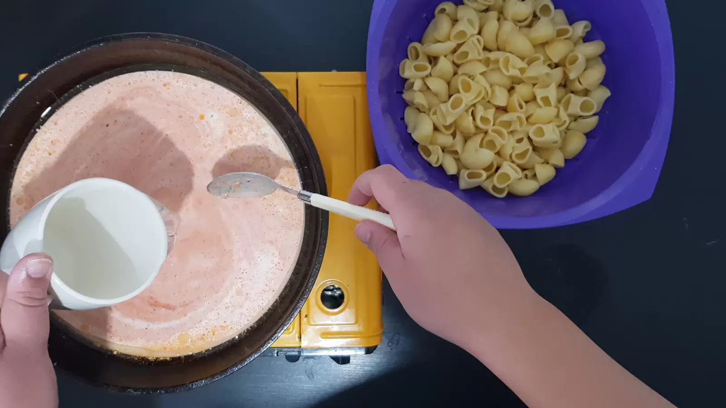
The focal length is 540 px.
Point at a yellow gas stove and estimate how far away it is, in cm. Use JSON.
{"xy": [345, 258], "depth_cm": 54.3}
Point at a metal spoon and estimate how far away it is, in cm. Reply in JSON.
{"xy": [269, 186], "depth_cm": 48.5}
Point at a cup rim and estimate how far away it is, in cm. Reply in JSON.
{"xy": [113, 183], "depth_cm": 42.4}
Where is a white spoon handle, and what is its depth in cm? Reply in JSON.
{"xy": [350, 210], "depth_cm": 41.9}
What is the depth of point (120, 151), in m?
0.513
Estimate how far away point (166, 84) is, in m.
0.520
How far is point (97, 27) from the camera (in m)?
0.639
